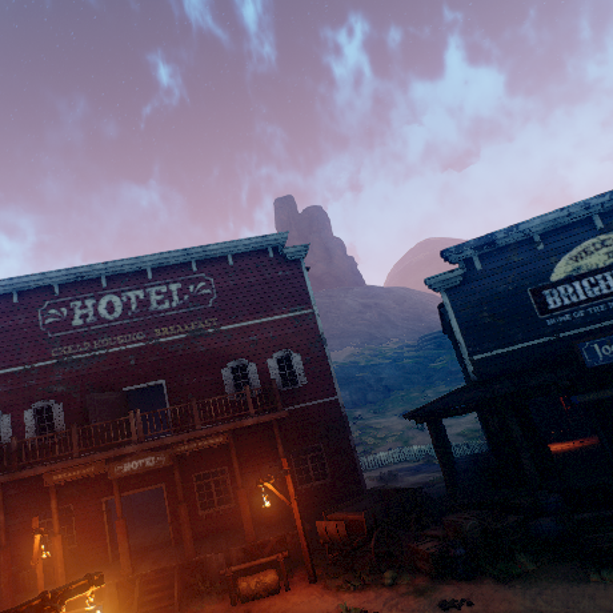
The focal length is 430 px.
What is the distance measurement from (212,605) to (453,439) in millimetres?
26509

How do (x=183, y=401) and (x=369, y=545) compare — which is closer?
(x=369, y=545)

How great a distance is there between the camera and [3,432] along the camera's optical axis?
15276 millimetres

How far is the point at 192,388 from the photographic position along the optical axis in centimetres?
1730

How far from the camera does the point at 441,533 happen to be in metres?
11.5

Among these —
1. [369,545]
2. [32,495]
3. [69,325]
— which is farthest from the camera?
[69,325]

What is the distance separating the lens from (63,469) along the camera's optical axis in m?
12.6

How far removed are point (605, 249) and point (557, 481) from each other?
7363mm

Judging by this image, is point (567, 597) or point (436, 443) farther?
point (436, 443)

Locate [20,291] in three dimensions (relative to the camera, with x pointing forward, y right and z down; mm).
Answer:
(17168, -12369, -632)

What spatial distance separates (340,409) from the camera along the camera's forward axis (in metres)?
18.3

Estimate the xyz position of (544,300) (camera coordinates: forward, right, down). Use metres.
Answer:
(14.93, 7.65, -0.13)

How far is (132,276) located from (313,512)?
41.3 feet

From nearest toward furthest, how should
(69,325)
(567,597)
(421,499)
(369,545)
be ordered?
(567,597), (369,545), (421,499), (69,325)

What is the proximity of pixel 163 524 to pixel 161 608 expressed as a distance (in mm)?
10667

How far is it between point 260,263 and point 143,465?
1021 centimetres

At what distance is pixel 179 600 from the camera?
1147 cm

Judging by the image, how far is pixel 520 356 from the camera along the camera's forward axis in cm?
1480

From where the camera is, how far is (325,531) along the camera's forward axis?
456 inches

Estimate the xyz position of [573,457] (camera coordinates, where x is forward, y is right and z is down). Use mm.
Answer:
(15841, 9212, 5354)

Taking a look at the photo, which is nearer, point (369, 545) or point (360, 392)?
point (369, 545)

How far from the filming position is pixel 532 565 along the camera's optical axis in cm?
993

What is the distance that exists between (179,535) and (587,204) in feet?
59.6
